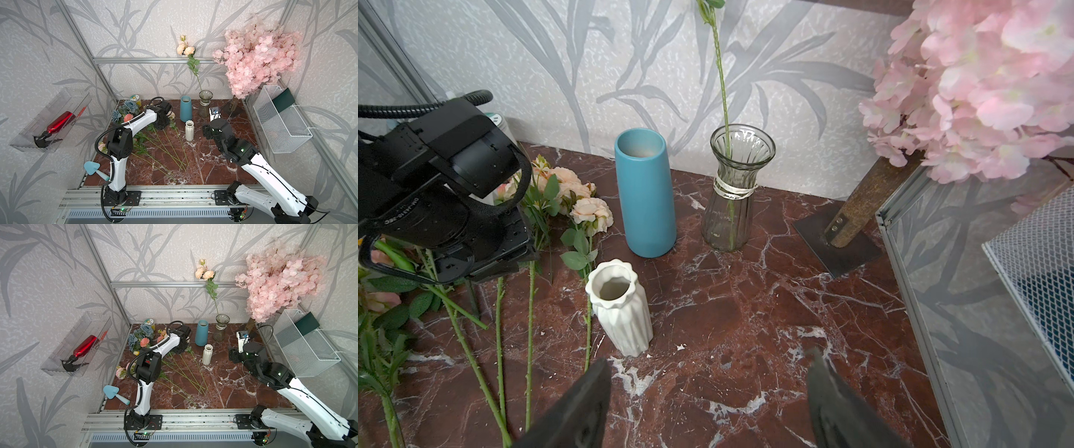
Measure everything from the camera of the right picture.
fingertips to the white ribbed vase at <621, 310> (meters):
0.206
